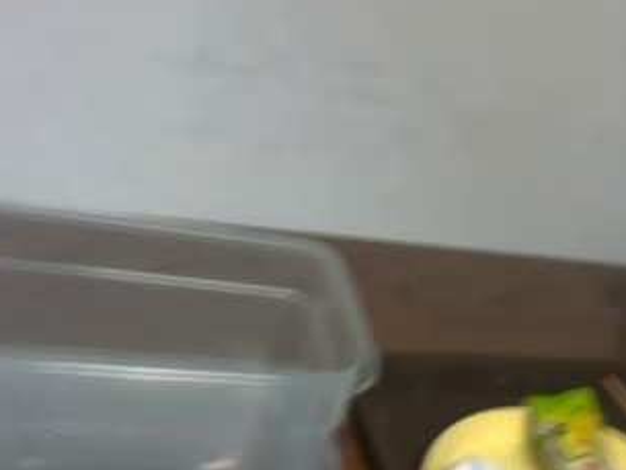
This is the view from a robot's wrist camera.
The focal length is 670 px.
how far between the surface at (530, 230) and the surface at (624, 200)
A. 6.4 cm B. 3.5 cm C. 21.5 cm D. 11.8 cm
D. 11.8 cm
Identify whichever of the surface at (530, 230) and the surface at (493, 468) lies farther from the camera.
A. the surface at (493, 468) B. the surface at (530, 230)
B. the surface at (530, 230)
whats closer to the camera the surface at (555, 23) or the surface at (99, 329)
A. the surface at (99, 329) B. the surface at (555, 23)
A. the surface at (99, 329)
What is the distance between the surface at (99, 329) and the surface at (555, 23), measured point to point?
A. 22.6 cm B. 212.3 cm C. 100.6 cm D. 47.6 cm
D. 47.6 cm
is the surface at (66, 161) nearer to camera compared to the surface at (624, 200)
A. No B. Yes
B. Yes
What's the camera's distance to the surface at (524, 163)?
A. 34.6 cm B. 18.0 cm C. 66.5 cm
C. 66.5 cm
